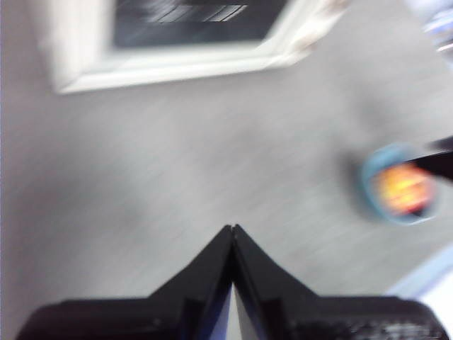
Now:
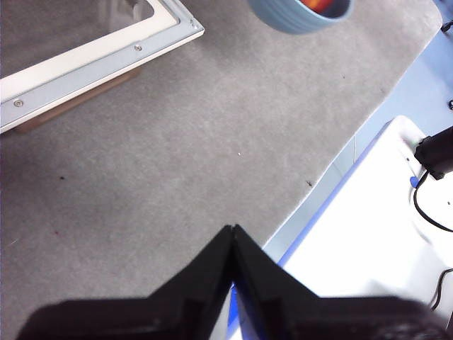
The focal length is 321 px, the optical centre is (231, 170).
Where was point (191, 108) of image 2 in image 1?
[289, 200]
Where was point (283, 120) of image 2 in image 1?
[363, 233]
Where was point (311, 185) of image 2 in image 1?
hidden
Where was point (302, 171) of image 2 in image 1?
[372, 284]
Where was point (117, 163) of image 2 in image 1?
hidden
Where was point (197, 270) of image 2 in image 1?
on the gripper
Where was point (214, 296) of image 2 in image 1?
on the gripper
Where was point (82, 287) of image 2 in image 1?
hidden
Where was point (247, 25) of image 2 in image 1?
[349, 145]
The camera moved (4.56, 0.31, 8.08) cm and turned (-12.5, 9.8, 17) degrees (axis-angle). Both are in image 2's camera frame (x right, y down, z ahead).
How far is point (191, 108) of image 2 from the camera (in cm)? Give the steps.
In image 1: (289, 200)
Lens distortion: small
Without the rotation = (289, 200) rotated by (12.5, -9.8, -17) degrees = (230, 121)
Shift in x = 230 - 191 = 39 px
Pixels from centre = 230 - 231 = -1 px
Depth = (focal length * move right - pixels from centre * move ahead) / shift = (321 * 4.56 - (-1) * 8.08) / 39 = (1463.76 - (-8.08)) / 39 = 1471.84 / 39 = 37.7 cm
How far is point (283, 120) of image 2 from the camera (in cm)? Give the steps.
In image 1: (363, 233)
Lens distortion: small
Without the rotation = (363, 233) rotated by (12.5, -9.8, -17) degrees = (304, 131)
Shift in x = 304 - 283 = 21 px
Pixels from centre = 304 - 231 = 73 px
Depth = (focal length * move right - pixels from centre * move ahead) / shift = (321 * 4.56 - 73 * 8.08) / 21 = (1463.76 - 589.84) / 21 = 873.92 / 21 = 41.6 cm
